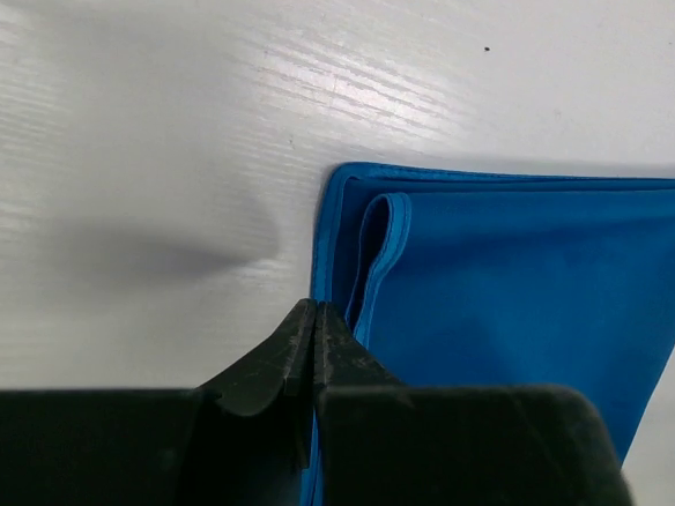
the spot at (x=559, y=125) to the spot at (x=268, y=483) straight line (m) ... 0.195
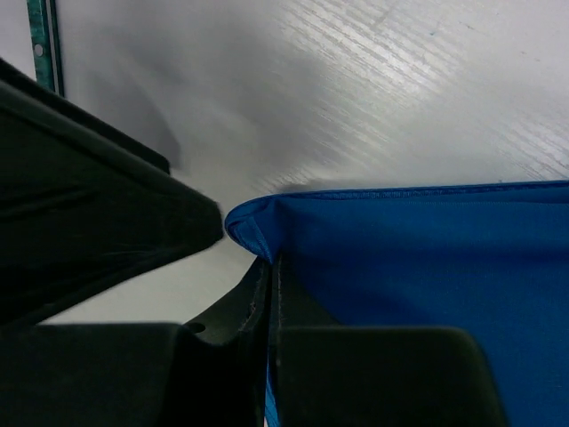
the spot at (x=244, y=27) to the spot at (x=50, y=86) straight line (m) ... 0.122
